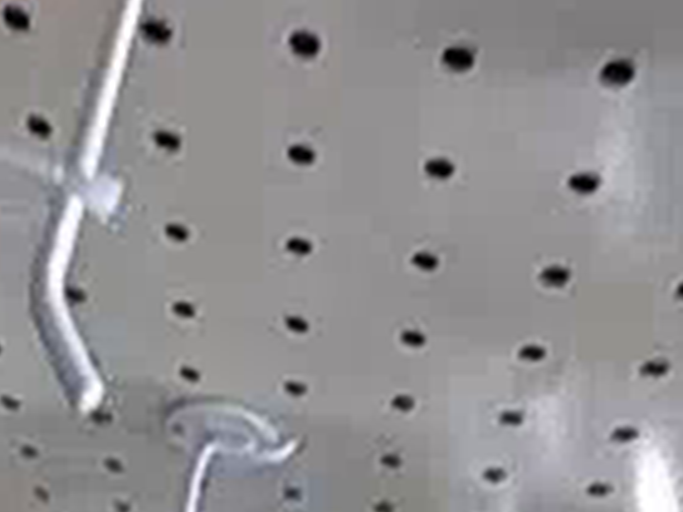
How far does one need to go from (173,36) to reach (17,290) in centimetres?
10.1

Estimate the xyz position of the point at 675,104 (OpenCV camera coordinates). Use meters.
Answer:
(0.062, -0.029, 0.208)

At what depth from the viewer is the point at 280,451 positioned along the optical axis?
1.027 feet

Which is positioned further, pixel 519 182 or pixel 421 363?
pixel 421 363

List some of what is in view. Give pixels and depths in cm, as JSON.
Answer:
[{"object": "white hook", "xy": [100, 124], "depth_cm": 13.9}]

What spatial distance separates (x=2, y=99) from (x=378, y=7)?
0.280 ft

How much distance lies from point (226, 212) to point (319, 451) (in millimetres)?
102

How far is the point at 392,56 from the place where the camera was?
20.5 centimetres

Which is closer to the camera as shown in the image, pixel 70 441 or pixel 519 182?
pixel 519 182

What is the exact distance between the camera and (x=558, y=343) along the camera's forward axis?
26.5cm

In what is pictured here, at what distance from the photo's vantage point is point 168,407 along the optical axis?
307mm

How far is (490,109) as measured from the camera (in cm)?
21.2

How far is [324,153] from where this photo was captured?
0.225m

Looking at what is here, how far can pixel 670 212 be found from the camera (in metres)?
0.228

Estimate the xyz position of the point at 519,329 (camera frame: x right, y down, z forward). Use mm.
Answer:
(42, 18, 263)

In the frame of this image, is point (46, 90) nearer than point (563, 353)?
Yes

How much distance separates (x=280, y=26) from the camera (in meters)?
0.202

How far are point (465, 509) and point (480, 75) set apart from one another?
0.169 m
